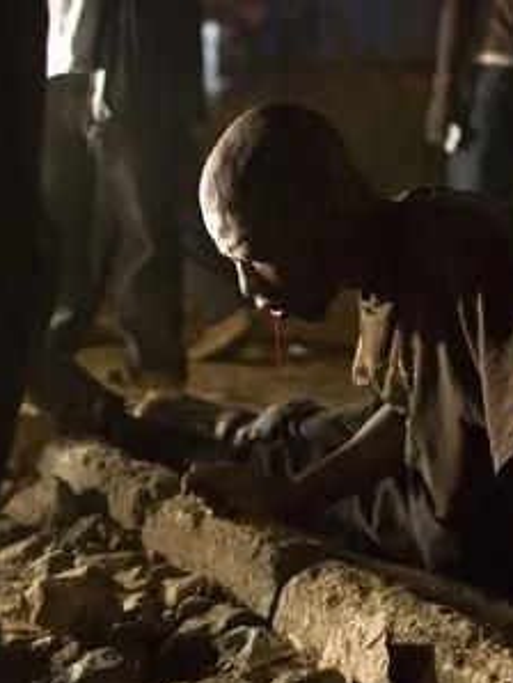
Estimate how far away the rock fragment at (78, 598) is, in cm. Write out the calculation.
Endpoints: (24, 604), (121, 604)
Real span: about 15.9 cm
Apparent span = 121 - 24 = 97 px
Focal length: about 1620 px
Distance = focal length * real span / apparent span = 1620 * 15.9 / 97 = 265.5 cm
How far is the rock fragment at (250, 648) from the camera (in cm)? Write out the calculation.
Endpoints: (219, 663), (293, 649)
Real span: about 11.7 cm
Apparent span = sqrt((293 - 219)^2 + (663 - 649)^2) = 75 px
Distance = focal length * real span / apparent span = 1620 * 11.7 / 75 = 252.7 cm
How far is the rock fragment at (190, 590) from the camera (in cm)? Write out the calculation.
Endpoints: (161, 594), (213, 586)
Real span: about 9.2 cm
Apparent span = sqrt((213 - 161)^2 + (594 - 586)^2) = 53 px
Distance = focal length * real span / apparent span = 1620 * 9.2 / 53 = 281.2 cm
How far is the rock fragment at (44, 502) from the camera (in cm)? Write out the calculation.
Endpoints: (0, 512), (81, 512)
Real span: about 16.8 cm
Apparent span = 81 - 0 = 81 px
Distance = focal length * real span / apparent span = 1620 * 16.8 / 81 = 336.0 cm
